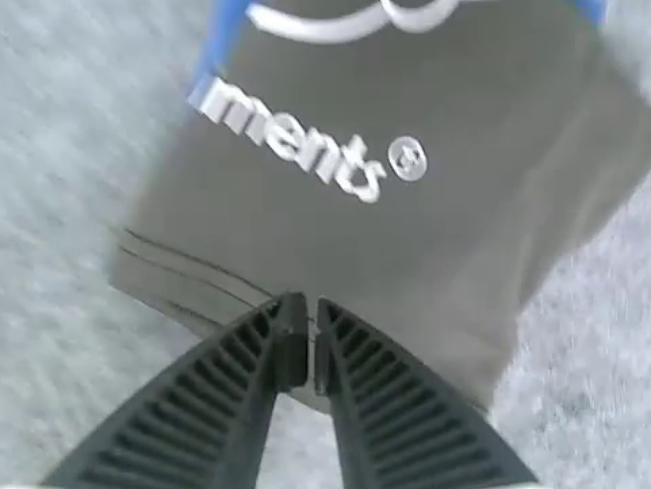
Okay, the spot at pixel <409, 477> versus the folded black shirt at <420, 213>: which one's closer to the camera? Going with the spot at pixel <409, 477>.
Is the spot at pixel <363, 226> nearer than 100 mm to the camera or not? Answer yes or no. No.
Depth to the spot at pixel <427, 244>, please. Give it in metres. I'd say 0.224 m.
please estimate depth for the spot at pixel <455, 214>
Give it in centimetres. About 22.2 cm from the camera.
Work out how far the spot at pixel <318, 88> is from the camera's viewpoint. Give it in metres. Somewhere near 0.207 m.
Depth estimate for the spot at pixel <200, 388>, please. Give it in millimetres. Roughly 103 mm.
